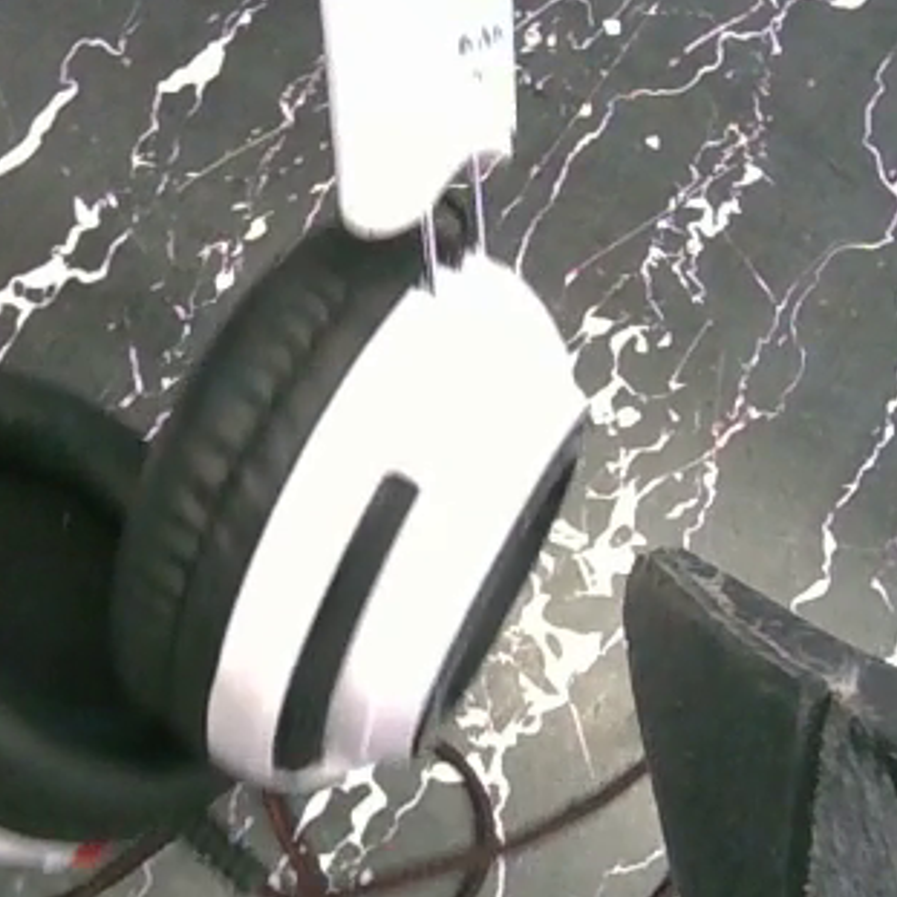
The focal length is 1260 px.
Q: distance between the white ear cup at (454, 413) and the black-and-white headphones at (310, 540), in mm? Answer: ~28 mm
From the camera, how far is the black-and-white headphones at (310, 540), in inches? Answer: ~7.1 in
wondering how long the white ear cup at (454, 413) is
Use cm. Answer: ~8.8 cm
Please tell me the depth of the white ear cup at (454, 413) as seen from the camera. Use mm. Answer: ~184 mm
